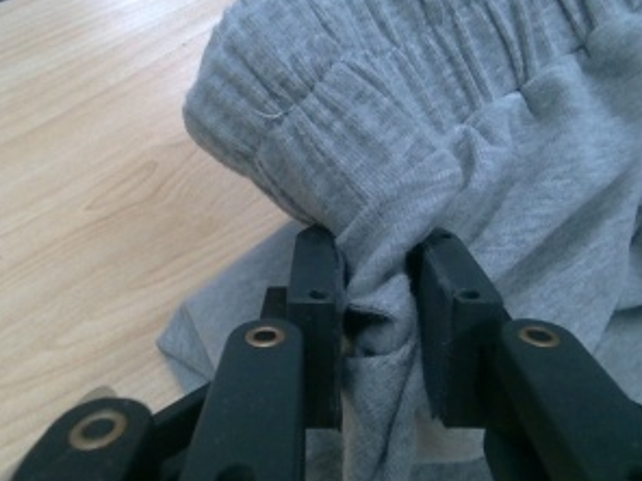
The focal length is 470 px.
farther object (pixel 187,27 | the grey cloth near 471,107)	Pixel 187,27
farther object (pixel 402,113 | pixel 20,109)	Pixel 20,109
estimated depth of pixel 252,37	3.7 in
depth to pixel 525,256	4.0 in
